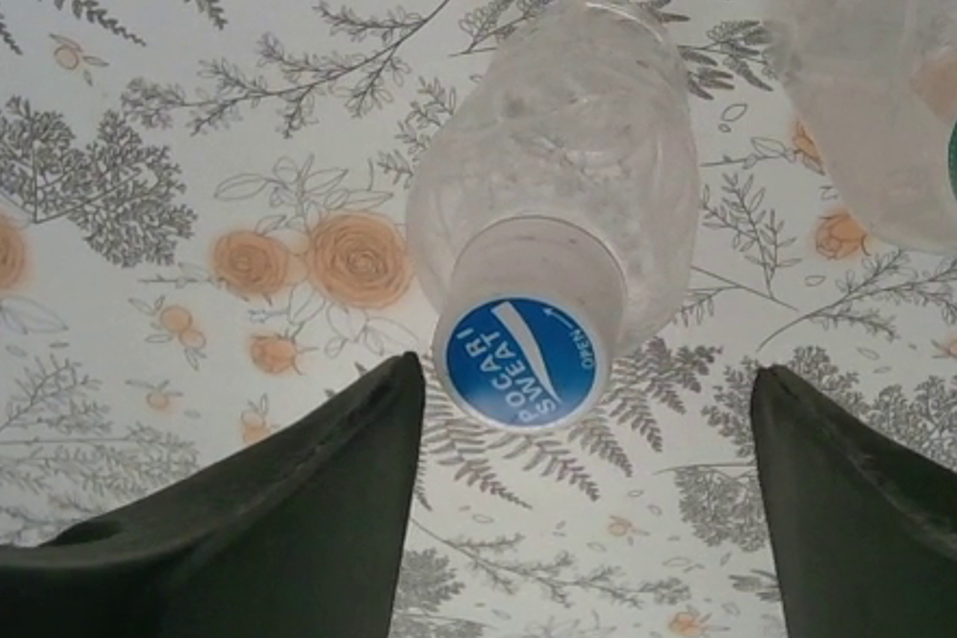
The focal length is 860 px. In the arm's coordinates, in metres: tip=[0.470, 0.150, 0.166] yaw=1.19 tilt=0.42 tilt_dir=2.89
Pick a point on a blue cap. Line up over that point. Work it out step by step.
Blue cap: pixel (524, 361)
Going straight down, the gripper lands at: (586, 377)
Offset right in the image ≈ -0.009 m
Offset up in the image ≈ 0.010 m
Image right, in the arm's axes = (cos(yaw), sin(yaw)) = (cos(1.19), sin(1.19)) = (0.372, 0.928)
Image up, in the arm's axes = (-sin(yaw), cos(yaw)) = (-0.928, 0.372)
Move = offset right × image right + offset up × image up = -0.009 × (0.372, 0.928) + 0.010 × (-0.928, 0.372) = (-0.013, -0.005) m
Target = tip + move = (0.470, 0.150) + (-0.013, -0.005) = (0.457, 0.145) m
Distance to move = √((-0.013)² + (-0.005)²) = 0.014 m
Lined up already (within 0.02 m)? 0.014 < 0.02, so yes
